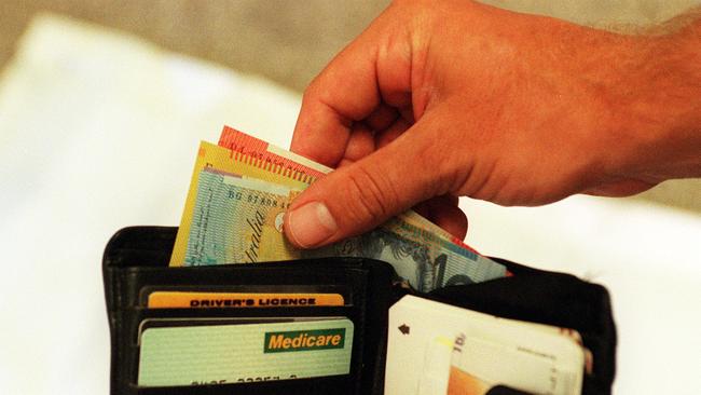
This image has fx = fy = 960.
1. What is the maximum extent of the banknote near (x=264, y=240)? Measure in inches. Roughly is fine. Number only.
5
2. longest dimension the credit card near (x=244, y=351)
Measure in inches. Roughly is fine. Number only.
3
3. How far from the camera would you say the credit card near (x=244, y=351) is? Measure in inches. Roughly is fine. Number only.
14
